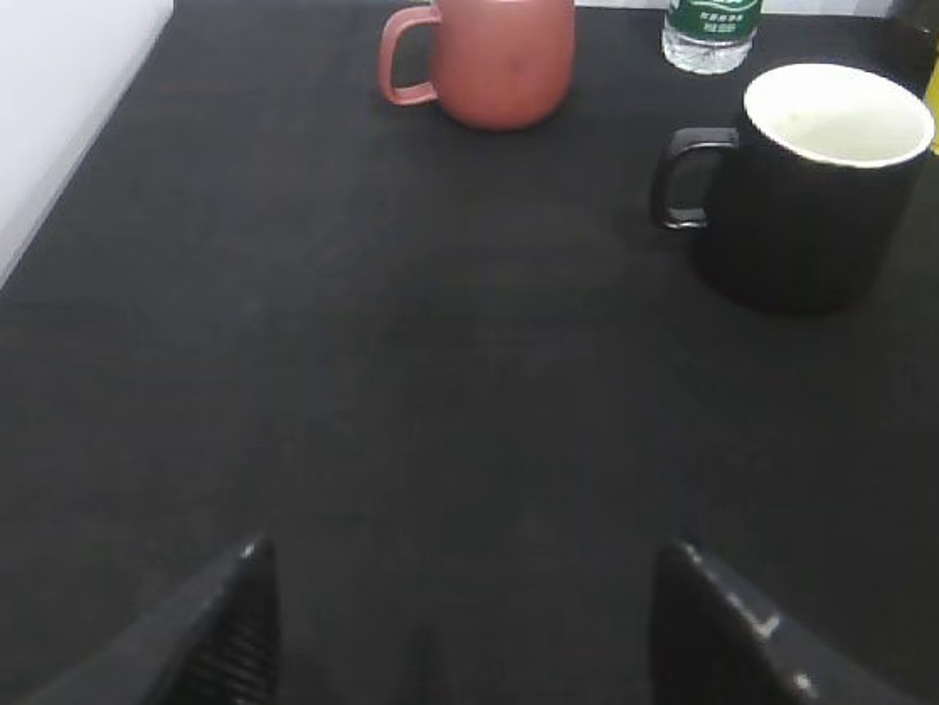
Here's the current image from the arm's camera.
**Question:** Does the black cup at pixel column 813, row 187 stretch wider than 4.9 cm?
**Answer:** Yes

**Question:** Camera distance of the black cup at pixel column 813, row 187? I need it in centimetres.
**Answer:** Estimated at 35.3 cm.

